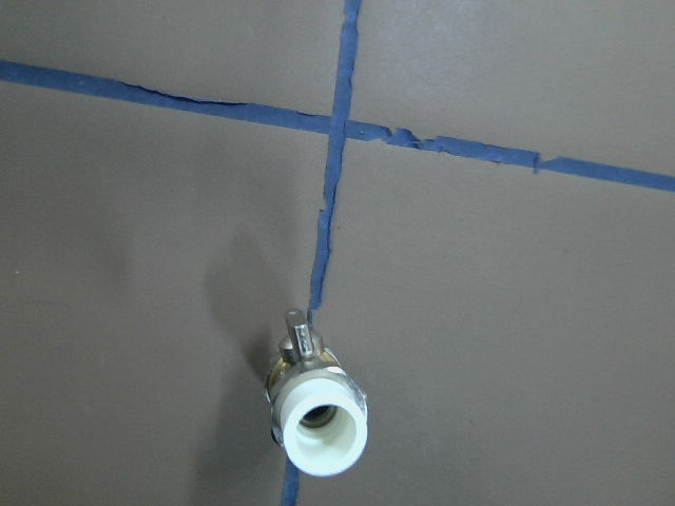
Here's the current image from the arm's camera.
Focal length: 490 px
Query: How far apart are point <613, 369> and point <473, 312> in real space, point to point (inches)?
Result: About 4.2 inches apart.
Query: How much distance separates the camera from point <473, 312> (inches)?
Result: Point <473, 312> sits about 11.8 inches away.
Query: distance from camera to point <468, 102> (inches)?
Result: 11.5 inches from the camera.
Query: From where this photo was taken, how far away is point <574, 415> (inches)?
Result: I'd say 12.4 inches.
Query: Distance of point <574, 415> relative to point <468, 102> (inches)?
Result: I get 8.2 inches.
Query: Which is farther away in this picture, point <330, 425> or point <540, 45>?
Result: Point <540, 45> is further.
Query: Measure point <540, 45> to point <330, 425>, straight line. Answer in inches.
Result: Roughly 9.9 inches.
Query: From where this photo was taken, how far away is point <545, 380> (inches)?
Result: 12.2 inches.
